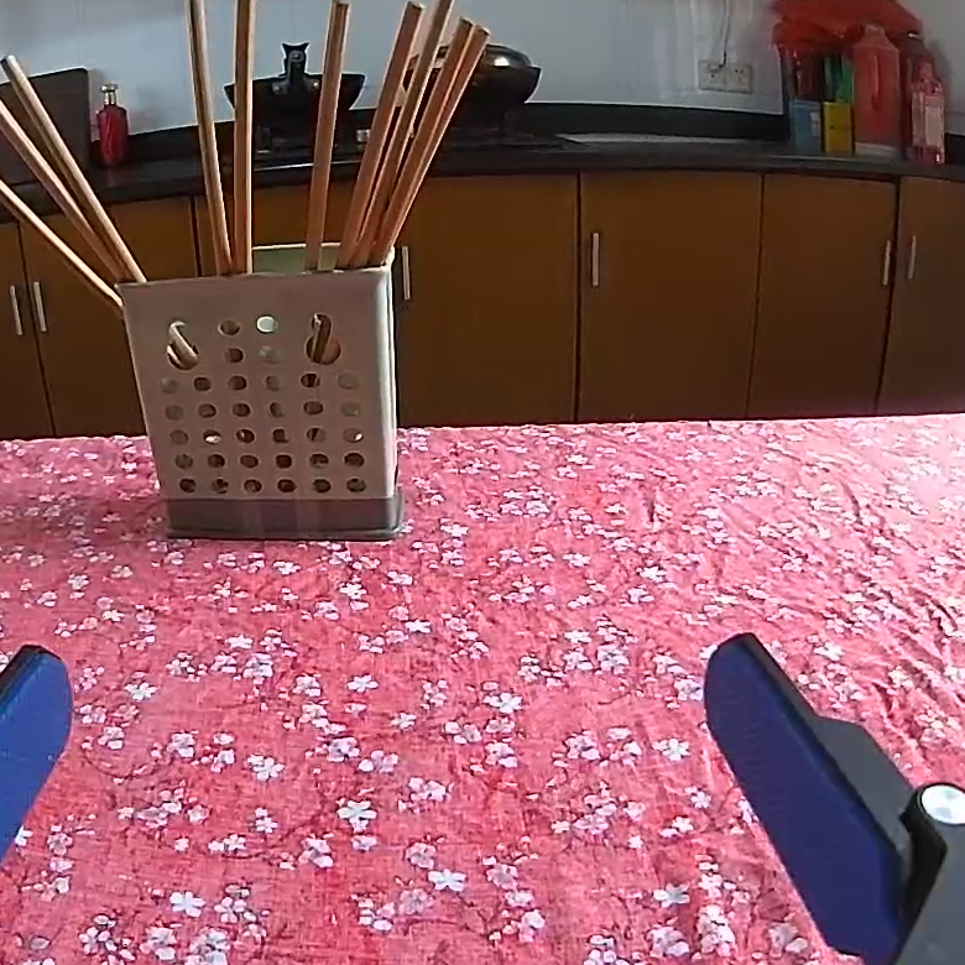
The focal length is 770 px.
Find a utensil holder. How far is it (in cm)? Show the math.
Position in the image: (264, 376)
Edges: (143, 415), (394, 400)
Size in the image = √((394 - 143)² + (415 - 400)²) = 251 px
True size ≈ 12.8 cm
Distance = focal length × true size / size in the image = 770 × 12.8 / 251 = 39.3 cm
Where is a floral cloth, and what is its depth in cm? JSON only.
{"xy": [394, 901], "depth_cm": 19.7}
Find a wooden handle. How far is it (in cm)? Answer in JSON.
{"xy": [78, 181], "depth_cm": 31.8}
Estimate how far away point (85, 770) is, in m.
0.246
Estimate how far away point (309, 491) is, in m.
0.388
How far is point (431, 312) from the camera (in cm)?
150.0
